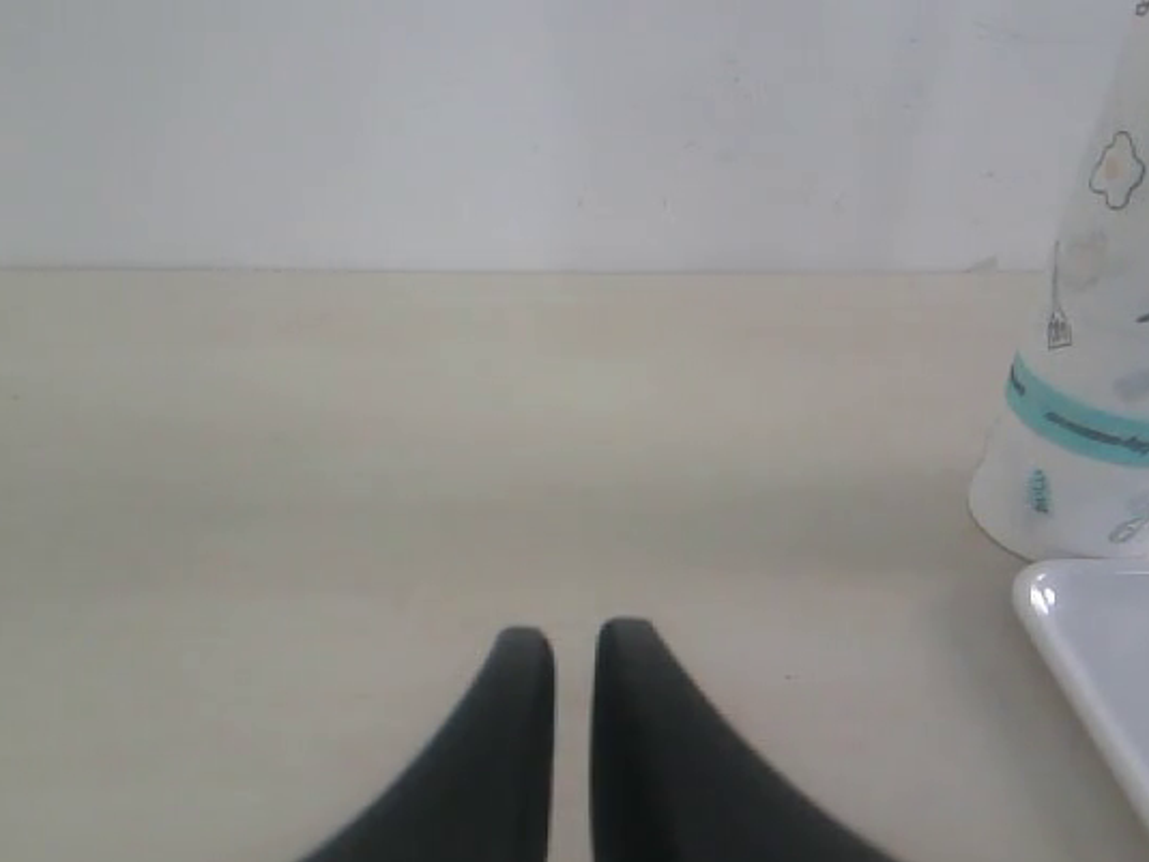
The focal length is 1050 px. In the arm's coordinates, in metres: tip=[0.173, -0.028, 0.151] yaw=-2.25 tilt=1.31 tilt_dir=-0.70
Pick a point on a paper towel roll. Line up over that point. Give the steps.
Paper towel roll: pixel (1126, 321)
Where the gripper would land: below the picture
Error right in the picture ≈ 0.197 m
Error up in the picture ≈ 0.256 m
Picture right, in the arm's axes = (cos(yaw), sin(yaw)) = (cos(-2.25), sin(-2.25)) = (-0.628, -0.778)
Picture up, in the arm's axes = (-sin(yaw), cos(yaw)) = (0.778, -0.628)
Move = error right · picture right + error up · picture up = 0.197 · (-0.628, -0.778) + 0.256 · (0.778, -0.628) = (0.075, -0.314) m
Goal = tip + move = (0.173, -0.028) + (0.075, -0.314) = (0.248, -0.342) m
Length of the move = √(0.075² + (-0.314)²) = 0.323 m
Lined up before moving (within 0.02 m)? 0.323 ≥ 0.02, so no
